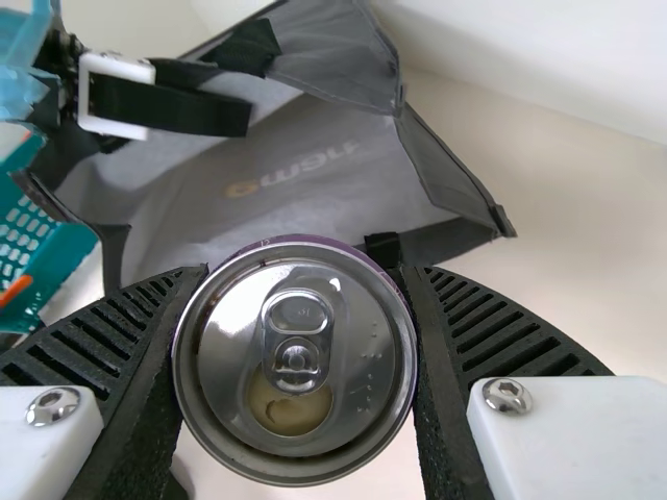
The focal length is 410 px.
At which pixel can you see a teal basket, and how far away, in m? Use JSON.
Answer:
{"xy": [63, 255], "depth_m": 0.582}

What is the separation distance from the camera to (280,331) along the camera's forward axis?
8.8cm

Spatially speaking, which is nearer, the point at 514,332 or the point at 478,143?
the point at 514,332

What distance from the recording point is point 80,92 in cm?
20.5

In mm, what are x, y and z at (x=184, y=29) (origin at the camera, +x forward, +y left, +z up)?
(799, 294, 433)

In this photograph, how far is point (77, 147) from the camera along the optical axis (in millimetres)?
252

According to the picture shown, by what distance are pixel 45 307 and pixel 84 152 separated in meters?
0.46

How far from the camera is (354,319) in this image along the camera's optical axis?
93 millimetres

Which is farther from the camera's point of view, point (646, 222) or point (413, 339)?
point (646, 222)

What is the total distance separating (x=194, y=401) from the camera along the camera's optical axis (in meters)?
0.09

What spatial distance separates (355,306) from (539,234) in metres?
0.39

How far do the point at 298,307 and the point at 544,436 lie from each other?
0.171 ft

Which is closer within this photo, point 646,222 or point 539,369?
point 539,369

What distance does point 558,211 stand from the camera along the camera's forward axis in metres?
0.42

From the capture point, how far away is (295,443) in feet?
0.29

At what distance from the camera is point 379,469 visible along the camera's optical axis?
0.38 meters

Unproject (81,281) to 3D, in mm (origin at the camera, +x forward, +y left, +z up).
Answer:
(594, 369, -47)

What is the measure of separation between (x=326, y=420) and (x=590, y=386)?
52mm
